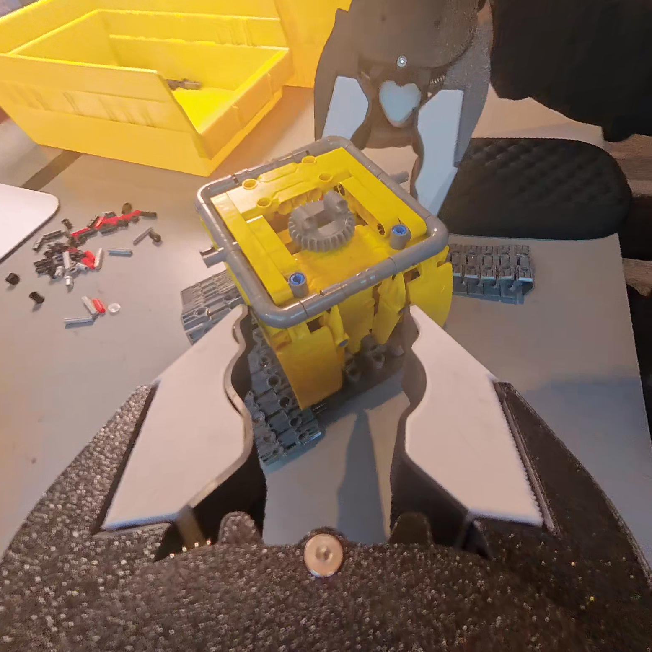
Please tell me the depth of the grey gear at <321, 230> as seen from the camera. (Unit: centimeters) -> 14.3
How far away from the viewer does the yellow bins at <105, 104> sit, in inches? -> 13.6
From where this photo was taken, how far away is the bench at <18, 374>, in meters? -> 0.258
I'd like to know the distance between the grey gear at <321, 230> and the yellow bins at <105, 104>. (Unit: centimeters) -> 34.0
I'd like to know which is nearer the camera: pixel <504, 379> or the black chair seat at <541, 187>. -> pixel <504, 379>
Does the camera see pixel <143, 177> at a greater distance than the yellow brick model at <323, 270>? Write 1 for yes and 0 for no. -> 1
